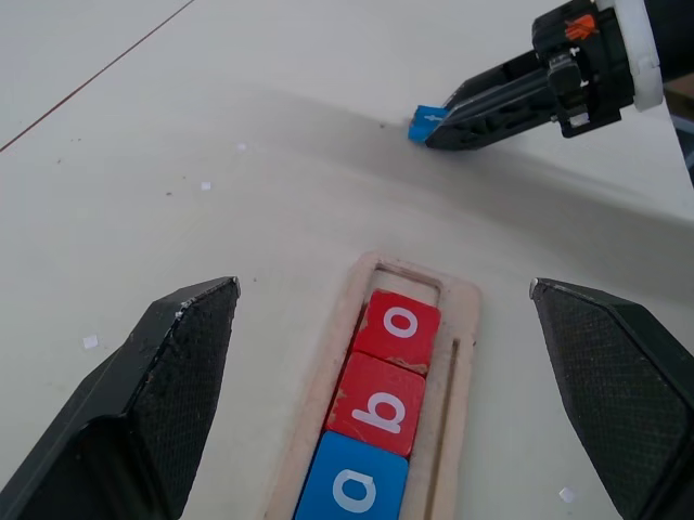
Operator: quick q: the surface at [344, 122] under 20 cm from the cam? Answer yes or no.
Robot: no
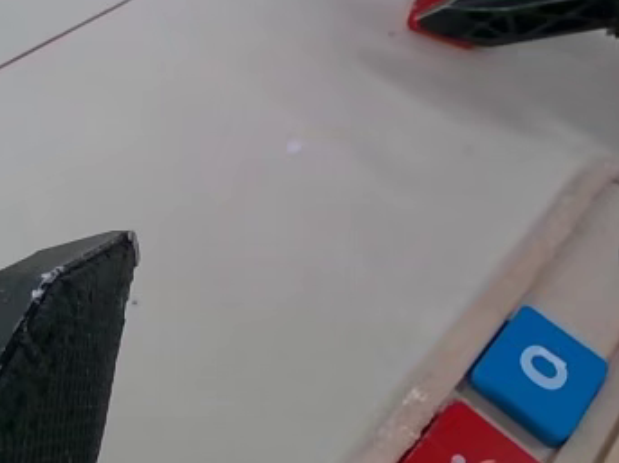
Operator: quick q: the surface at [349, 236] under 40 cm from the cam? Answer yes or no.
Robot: yes
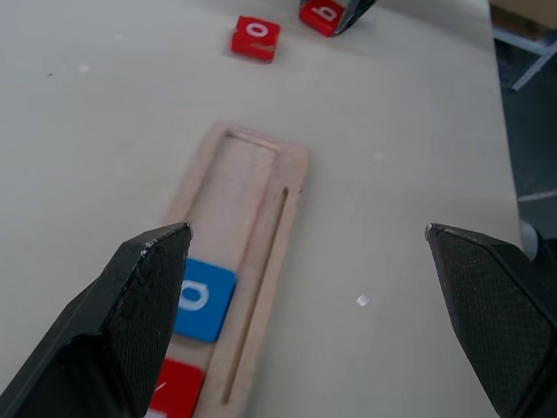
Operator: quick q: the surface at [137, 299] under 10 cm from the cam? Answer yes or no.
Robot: yes
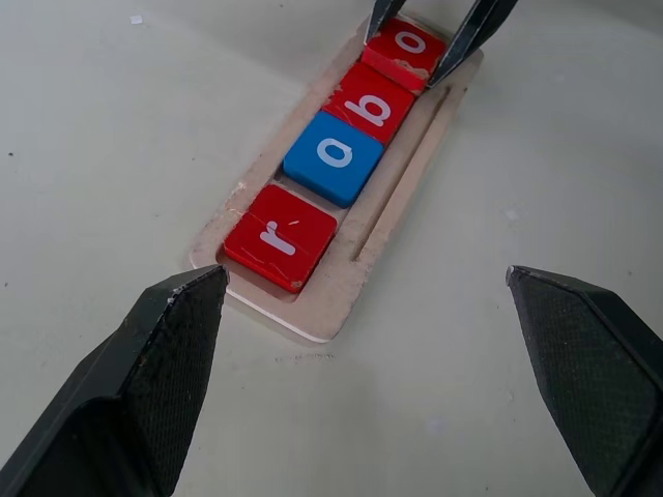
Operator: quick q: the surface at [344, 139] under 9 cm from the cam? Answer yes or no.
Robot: no
